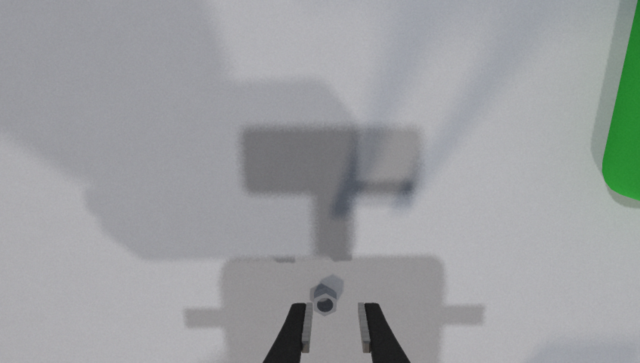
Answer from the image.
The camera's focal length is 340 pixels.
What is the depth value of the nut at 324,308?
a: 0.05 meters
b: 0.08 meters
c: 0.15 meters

c: 0.15 meters

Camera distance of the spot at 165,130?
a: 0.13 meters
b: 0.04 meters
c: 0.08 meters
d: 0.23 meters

a: 0.13 meters

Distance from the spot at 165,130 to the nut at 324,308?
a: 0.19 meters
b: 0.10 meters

b: 0.10 meters

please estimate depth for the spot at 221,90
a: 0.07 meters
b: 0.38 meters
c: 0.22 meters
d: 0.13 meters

d: 0.13 meters

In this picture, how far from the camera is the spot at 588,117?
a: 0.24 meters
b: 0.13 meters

b: 0.13 meters

